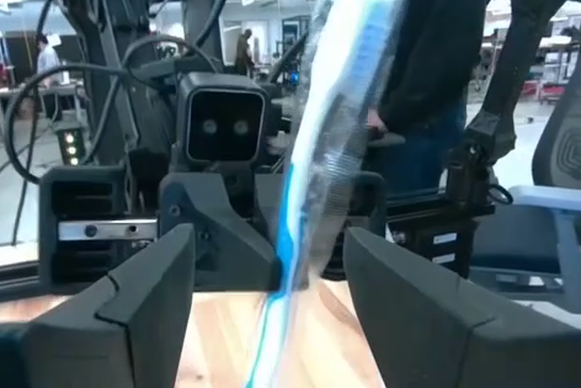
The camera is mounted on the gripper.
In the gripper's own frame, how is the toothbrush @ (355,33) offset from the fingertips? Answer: Right: 2.8 cm, up: 5.4 cm, forward: 3.6 cm
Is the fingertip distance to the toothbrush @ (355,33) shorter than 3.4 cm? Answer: No
